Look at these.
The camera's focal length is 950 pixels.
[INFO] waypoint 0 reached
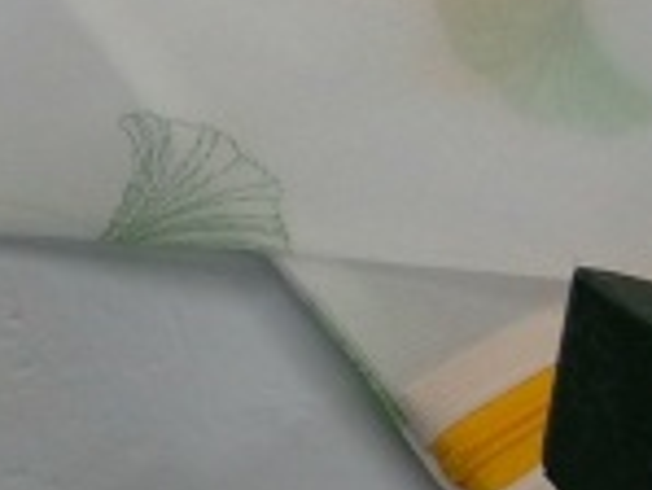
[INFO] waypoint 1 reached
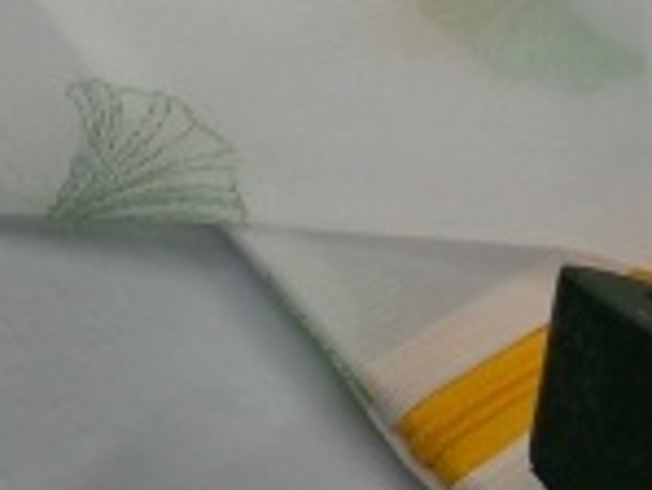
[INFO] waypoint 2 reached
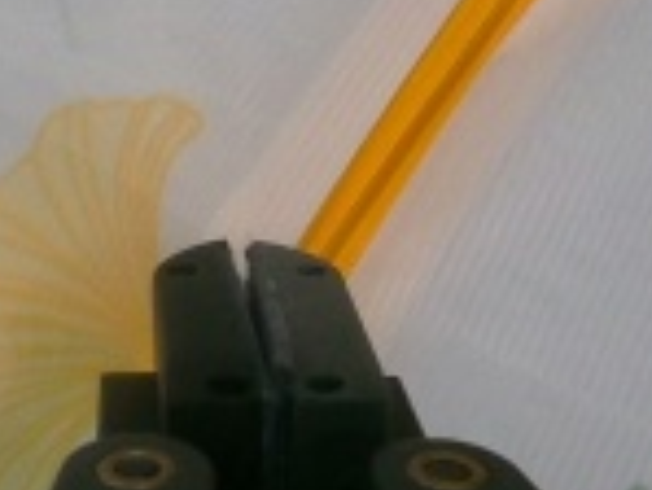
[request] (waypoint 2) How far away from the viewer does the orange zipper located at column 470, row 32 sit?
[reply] 14.5 cm
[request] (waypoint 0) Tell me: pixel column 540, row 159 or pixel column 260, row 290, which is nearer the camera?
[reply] pixel column 260, row 290
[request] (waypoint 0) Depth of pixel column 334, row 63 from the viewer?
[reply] 19.1 cm
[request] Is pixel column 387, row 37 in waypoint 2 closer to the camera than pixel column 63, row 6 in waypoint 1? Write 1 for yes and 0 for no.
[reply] 1
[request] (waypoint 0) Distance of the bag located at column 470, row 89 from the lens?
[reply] 19.3 cm
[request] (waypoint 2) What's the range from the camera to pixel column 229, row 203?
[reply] 12.6 cm
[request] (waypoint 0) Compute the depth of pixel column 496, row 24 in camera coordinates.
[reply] 20.4 cm
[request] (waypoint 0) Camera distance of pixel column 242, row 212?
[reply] 16.8 cm
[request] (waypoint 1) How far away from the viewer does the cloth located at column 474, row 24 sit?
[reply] 18.8 cm
